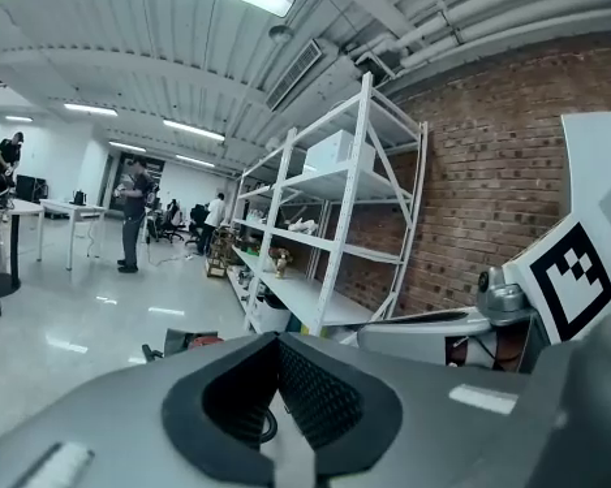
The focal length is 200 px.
Question: depth of the vacuum near x=203, y=338
A. 1.30 meters
B. 2.14 meters
C. 0.79 meters
D. 0.48 meters
Answer: C

Question: Judge whether the spot at pixel x=107, y=260 lies more than 5 meters away from the camera.
A. Yes
B. No
Answer: B

Question: Estimate the camera's range to the spot at pixel x=383, y=181.
A. 0.42 meters
B. 1.72 meters
C. 1.08 meters
D. 0.68 meters
Answer: C

Question: Find the depth of the spot at pixel x=308, y=108.
A. 2.17 meters
B. 0.49 meters
C. 0.23 meters
D. 1.03 meters
Answer: A

Question: Is it more than 4 meters from the camera to the spot at pixel x=272, y=221?
A. Yes
B. No
Answer: B

